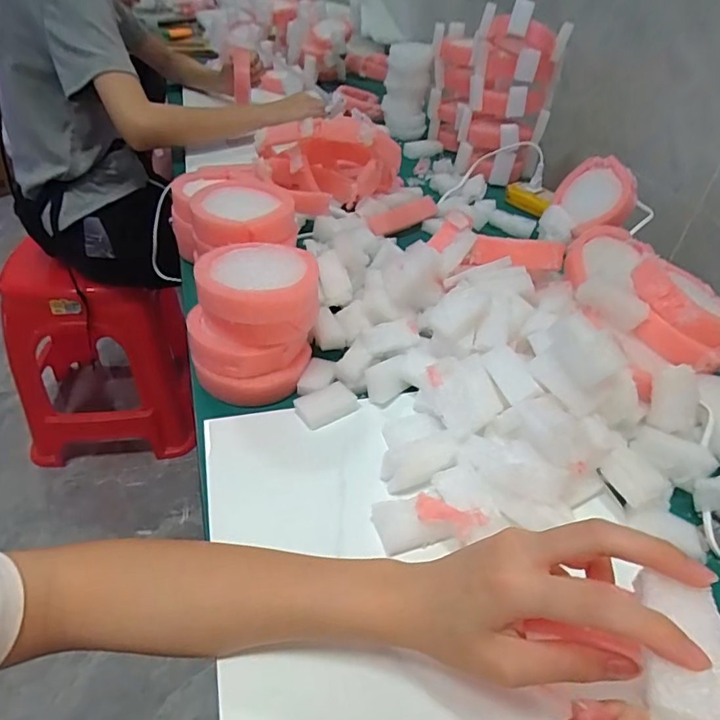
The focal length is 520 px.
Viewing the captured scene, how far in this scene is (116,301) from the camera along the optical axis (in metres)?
1.065

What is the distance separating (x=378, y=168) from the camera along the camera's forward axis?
690 millimetres

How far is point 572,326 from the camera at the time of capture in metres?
0.385

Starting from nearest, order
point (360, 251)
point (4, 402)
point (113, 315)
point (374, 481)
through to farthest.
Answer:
point (374, 481)
point (360, 251)
point (113, 315)
point (4, 402)

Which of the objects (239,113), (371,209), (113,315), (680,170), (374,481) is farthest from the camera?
(113,315)

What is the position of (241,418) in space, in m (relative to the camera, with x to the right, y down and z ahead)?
(-0.098, 0.048, 0.430)

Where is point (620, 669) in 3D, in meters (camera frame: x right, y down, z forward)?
(0.108, 0.129, 0.216)

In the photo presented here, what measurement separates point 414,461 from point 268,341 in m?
0.152

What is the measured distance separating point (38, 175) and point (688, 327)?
1.010 m

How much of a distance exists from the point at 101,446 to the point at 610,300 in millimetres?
1223

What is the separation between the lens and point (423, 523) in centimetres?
34.1

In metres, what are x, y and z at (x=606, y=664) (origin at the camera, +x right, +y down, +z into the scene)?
(0.103, 0.127, 0.217)

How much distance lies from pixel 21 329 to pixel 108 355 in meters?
0.652

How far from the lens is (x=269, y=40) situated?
4.517 ft

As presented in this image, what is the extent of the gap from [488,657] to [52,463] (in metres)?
1.302

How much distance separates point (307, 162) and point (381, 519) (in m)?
0.515

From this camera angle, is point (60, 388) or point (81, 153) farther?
point (60, 388)

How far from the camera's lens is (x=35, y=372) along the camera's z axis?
1.128 metres

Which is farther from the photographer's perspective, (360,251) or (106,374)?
(106,374)

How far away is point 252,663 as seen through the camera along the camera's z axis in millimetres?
290

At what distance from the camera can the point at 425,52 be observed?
3.059 ft

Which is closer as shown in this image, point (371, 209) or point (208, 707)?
point (371, 209)

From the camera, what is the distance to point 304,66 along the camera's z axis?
122.7 centimetres
